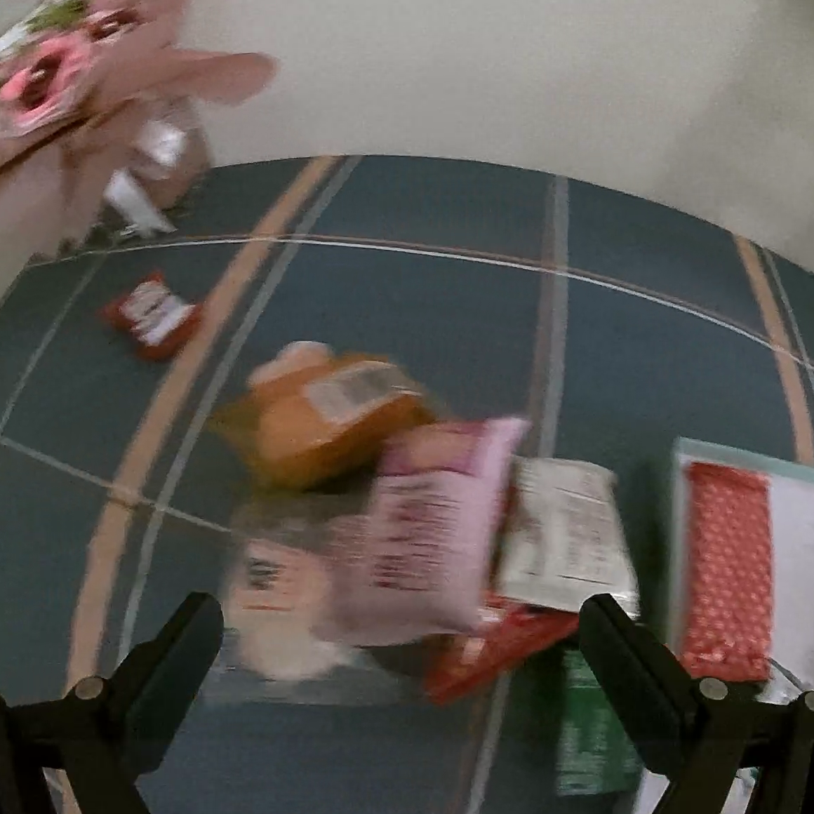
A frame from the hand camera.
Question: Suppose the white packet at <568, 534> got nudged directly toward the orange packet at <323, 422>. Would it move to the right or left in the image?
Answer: Left.

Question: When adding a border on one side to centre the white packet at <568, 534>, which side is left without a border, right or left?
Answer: Left.

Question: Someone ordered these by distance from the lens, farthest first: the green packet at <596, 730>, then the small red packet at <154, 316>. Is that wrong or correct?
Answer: Wrong.

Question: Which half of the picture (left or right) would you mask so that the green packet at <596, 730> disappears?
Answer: Right.

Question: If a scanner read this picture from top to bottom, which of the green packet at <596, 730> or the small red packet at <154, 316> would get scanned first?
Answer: The small red packet.

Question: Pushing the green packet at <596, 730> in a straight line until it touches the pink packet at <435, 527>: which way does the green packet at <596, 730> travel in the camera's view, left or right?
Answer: Left.

